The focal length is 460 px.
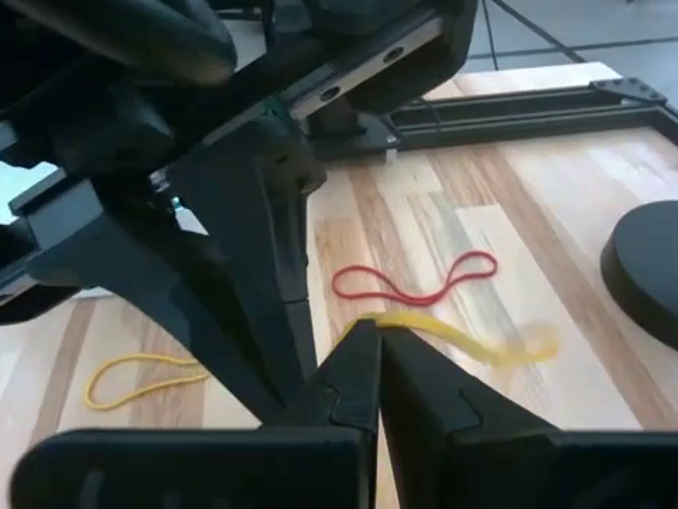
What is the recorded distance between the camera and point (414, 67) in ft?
0.47

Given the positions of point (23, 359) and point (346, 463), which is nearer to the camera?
point (346, 463)

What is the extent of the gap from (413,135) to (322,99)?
38.9 cm

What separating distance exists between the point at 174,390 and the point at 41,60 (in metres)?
0.24

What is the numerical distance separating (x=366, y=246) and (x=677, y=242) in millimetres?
239

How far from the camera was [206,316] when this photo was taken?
0.12m

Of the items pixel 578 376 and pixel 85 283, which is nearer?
pixel 85 283

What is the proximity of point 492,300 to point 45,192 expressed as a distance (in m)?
0.30

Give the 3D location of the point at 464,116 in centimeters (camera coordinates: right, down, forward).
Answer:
(14.3, -15.7, 52.5)

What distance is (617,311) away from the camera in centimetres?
33.7

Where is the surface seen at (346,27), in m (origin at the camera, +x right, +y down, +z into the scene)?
(0.002, -0.051, 0.103)

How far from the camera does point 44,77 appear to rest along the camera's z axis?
10.4cm

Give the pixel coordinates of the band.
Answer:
(502,342)

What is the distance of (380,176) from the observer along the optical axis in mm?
469

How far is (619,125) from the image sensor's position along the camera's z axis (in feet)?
1.71

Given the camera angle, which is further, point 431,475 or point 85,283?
point 85,283

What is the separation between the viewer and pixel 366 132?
18.96 inches

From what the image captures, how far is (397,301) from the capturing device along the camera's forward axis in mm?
349
